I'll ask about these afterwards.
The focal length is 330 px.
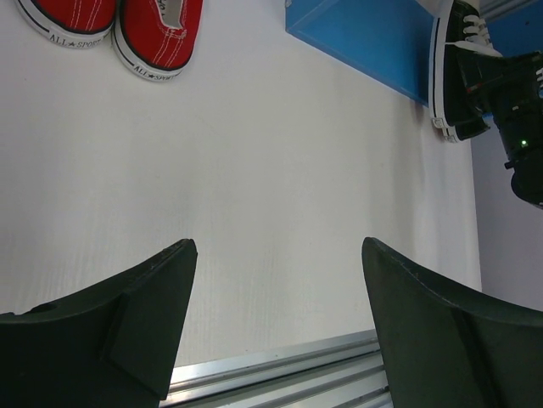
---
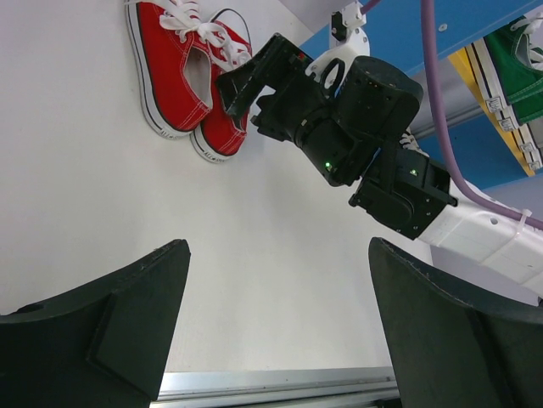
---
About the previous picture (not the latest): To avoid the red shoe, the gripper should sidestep right.
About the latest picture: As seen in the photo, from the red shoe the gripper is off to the right.
